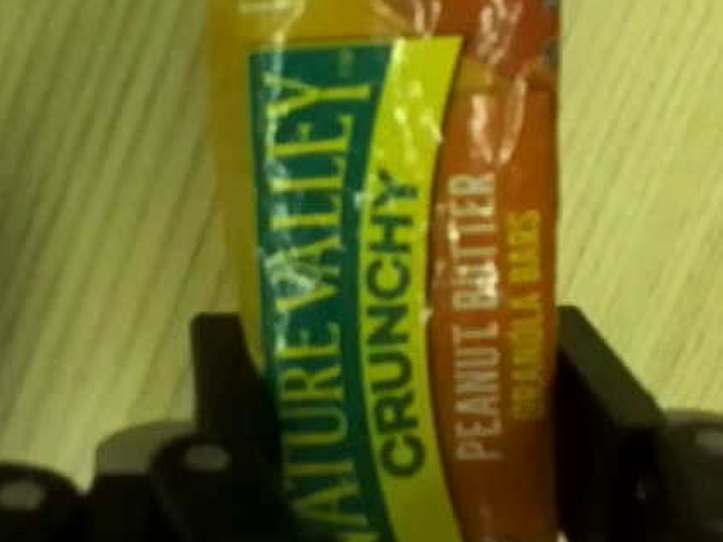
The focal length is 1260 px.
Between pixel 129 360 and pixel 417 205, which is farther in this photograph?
pixel 129 360

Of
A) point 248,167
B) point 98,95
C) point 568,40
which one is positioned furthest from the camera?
point 568,40

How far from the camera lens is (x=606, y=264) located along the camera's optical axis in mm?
252

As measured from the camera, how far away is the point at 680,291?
0.26 metres

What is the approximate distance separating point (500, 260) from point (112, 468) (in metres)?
0.05

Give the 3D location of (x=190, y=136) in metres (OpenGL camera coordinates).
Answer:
(-0.031, 0.024, -0.225)

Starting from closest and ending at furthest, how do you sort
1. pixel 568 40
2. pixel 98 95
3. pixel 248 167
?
pixel 248 167 < pixel 98 95 < pixel 568 40

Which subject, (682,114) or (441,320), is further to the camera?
(682,114)

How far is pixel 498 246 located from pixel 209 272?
0.296ft

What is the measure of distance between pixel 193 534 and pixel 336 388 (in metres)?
0.04

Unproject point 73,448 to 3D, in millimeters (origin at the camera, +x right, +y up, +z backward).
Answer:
(-53, -33, -228)

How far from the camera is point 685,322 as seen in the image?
25.8 centimetres

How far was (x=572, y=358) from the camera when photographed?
158 mm

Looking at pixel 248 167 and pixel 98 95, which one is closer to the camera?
pixel 248 167

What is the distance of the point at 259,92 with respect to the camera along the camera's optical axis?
0.14m

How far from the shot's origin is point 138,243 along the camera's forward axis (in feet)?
0.74

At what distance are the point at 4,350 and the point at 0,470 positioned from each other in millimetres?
106

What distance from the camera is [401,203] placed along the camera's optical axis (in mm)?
148

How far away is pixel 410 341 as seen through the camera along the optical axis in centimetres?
15.1

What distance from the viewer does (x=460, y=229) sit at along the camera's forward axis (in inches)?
5.88

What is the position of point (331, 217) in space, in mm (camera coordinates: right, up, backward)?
(-4, 6, -147)

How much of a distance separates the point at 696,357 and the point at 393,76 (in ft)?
0.45

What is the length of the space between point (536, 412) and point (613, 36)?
0.360 ft
